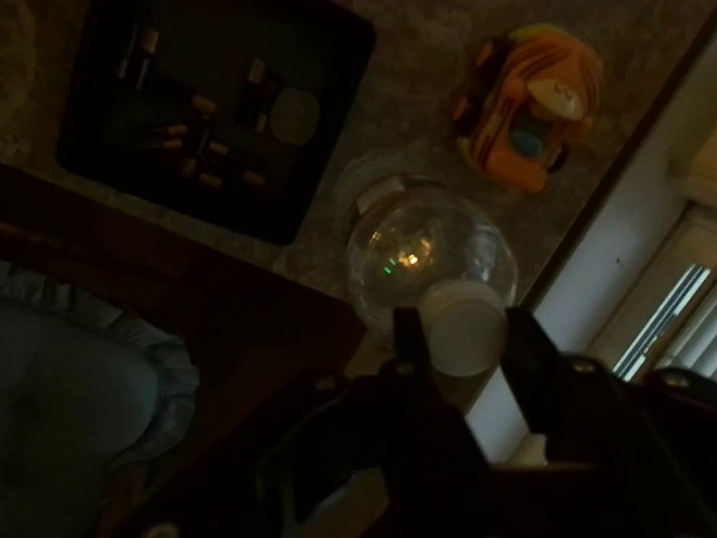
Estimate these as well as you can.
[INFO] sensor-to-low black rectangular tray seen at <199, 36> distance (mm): 389
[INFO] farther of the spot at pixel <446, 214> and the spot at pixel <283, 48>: spot at pixel <283, 48>
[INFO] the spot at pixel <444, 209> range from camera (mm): 209
